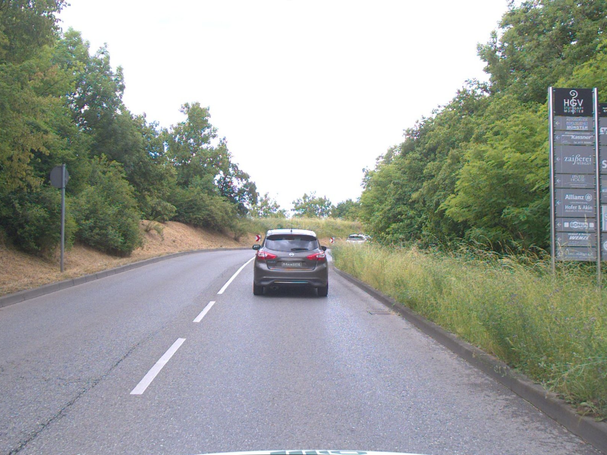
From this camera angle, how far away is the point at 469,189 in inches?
532

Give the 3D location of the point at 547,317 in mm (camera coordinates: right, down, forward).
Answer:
(2118, 744, 5393)

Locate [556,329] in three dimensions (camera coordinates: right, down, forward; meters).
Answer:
(2.28, 0.88, 5.61)

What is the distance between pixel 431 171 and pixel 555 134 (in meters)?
13.3

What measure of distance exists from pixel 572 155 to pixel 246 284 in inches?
390

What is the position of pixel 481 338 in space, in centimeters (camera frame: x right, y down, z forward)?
(219, 130, 764)

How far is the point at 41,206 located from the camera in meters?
18.5

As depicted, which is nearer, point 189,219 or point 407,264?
point 407,264

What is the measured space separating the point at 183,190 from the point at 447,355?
146 feet

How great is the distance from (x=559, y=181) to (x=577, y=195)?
0.35 m

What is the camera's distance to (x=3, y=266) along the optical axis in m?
15.7

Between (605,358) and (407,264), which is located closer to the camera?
(605,358)

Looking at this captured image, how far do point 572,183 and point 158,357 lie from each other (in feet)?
21.4

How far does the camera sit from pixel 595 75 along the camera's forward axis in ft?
36.2

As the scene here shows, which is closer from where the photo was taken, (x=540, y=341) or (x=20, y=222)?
(x=540, y=341)

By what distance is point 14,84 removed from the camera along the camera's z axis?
38.3 feet

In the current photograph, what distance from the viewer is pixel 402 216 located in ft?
74.4

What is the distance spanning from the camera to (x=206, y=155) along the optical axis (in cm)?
5183

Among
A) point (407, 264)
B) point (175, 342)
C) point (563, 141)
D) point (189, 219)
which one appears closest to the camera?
point (175, 342)

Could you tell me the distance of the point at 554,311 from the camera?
5.45m

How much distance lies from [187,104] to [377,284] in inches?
1675

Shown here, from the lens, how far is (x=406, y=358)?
7.52 meters

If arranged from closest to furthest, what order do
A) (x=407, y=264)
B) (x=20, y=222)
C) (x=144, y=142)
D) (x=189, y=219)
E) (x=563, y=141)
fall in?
(x=563, y=141)
(x=407, y=264)
(x=20, y=222)
(x=144, y=142)
(x=189, y=219)
